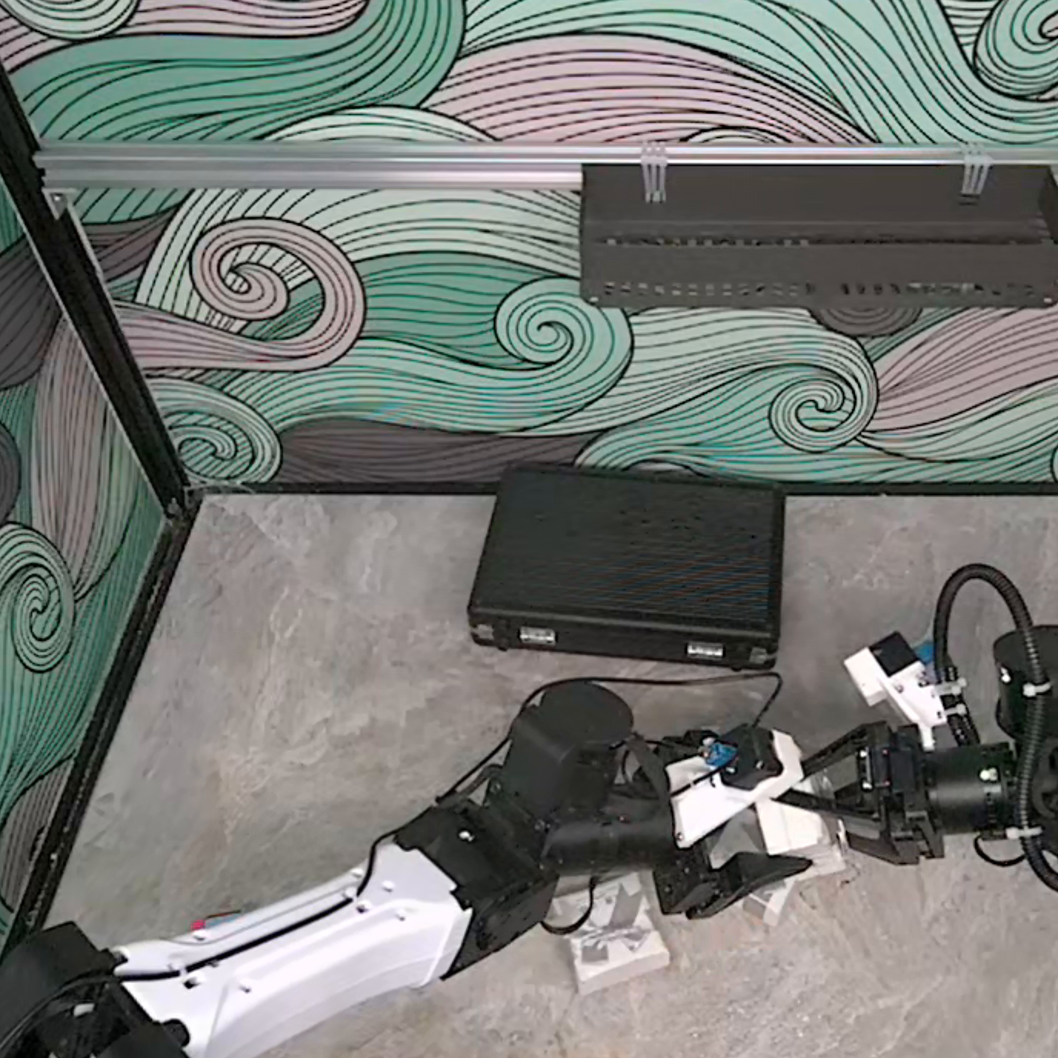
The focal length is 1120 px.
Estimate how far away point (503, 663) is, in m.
1.09
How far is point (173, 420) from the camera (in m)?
1.21
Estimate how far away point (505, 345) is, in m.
1.15
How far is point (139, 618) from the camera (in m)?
1.19
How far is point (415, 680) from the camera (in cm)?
108.3
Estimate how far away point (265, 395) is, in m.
1.18
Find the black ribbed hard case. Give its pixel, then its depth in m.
(645, 562), 1.167 m
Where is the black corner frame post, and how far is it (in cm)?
(163, 479), 123.7 cm
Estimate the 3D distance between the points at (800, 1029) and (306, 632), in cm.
60.1
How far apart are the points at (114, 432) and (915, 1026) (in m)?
0.96
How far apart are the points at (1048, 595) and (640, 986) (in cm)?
57.8
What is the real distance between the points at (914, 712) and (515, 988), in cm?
38.9
